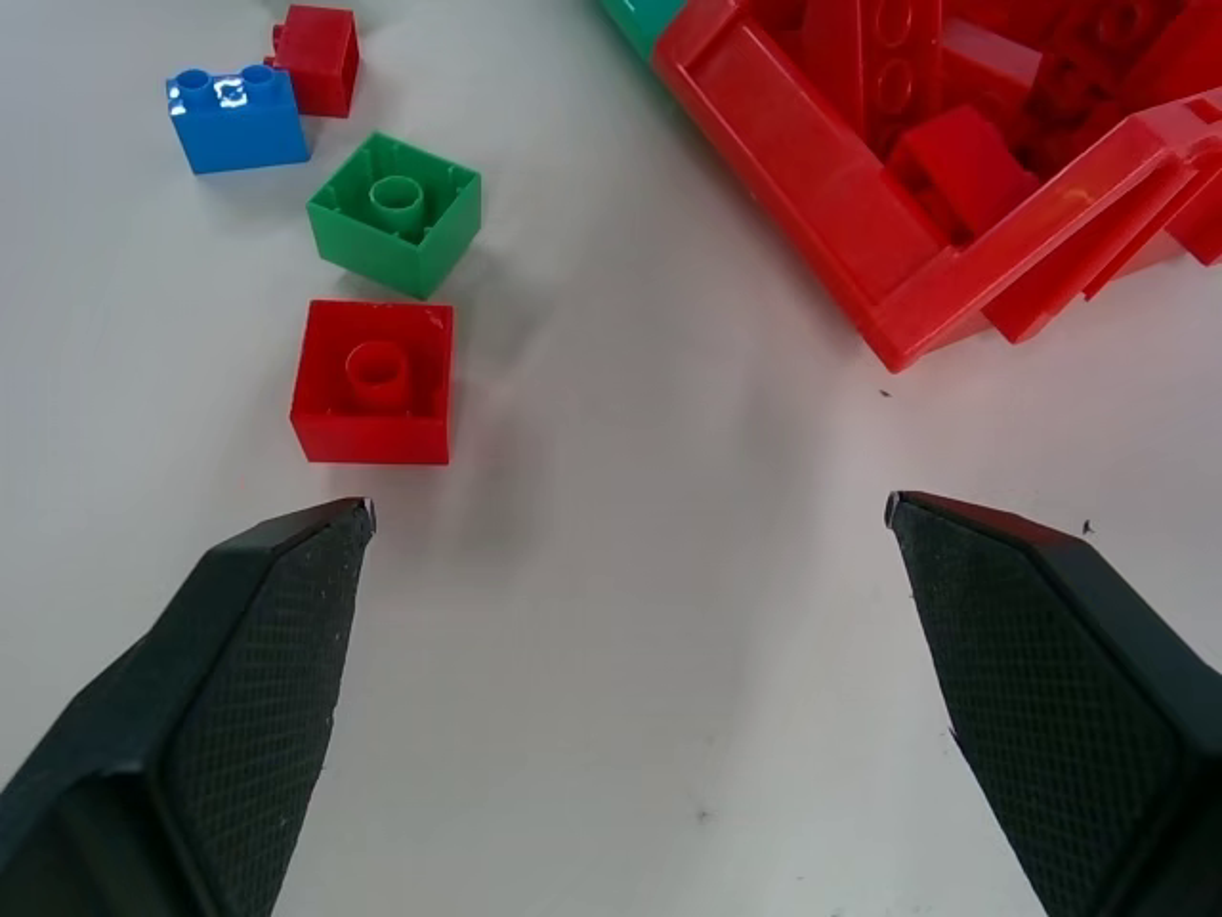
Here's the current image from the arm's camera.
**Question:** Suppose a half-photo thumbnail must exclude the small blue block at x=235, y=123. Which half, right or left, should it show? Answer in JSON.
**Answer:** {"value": "right"}

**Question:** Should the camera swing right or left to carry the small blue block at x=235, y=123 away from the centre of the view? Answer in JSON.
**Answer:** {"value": "right"}

